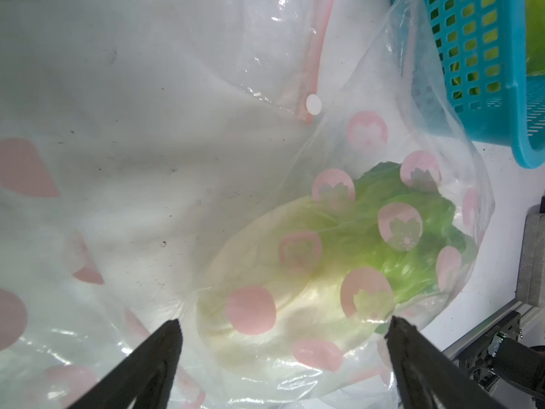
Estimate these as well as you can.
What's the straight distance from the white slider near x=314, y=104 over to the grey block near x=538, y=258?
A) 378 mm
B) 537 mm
B) 537 mm
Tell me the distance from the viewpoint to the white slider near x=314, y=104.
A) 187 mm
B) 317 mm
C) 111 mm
A) 187 mm
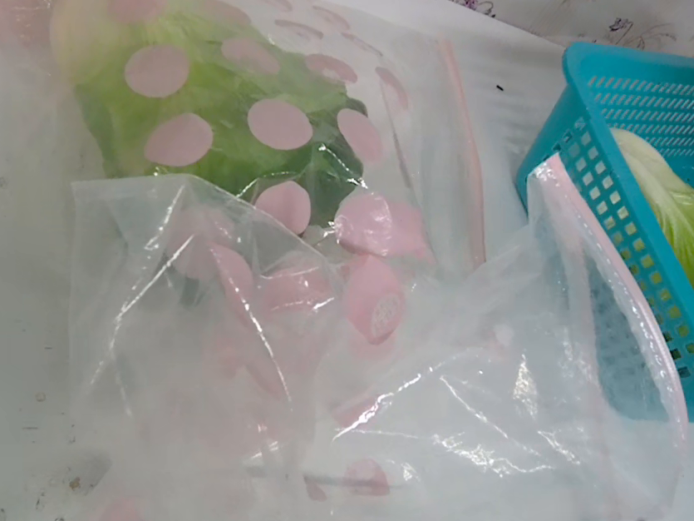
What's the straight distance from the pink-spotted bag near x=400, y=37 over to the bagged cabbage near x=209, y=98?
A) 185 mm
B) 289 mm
B) 289 mm
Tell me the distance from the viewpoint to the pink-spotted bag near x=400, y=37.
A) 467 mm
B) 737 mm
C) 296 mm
A) 467 mm
